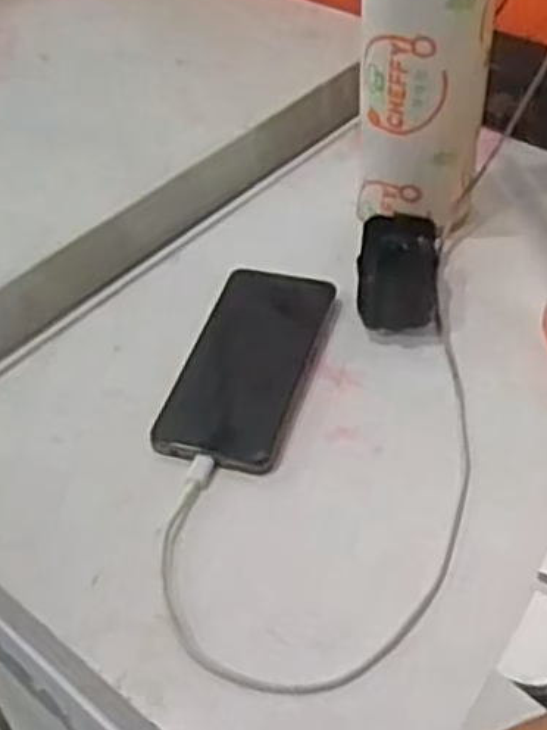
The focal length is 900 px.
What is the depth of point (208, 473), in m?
0.51
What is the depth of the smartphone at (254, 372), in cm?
58.0
